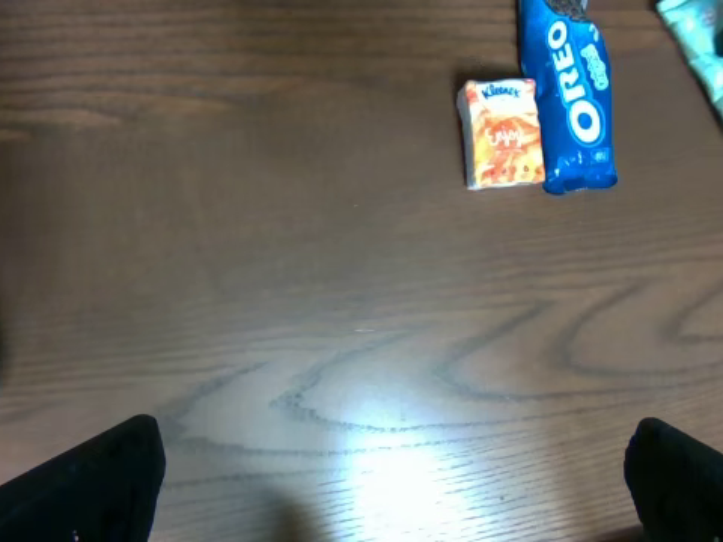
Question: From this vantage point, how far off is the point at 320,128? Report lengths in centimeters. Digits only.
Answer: 35

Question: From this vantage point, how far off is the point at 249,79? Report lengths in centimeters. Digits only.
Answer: 35

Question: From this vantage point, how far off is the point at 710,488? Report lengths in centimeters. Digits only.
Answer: 7

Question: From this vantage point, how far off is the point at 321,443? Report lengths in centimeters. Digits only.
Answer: 36

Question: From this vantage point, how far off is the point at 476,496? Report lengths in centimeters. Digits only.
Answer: 37

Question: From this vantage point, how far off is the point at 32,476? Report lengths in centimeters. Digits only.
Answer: 7

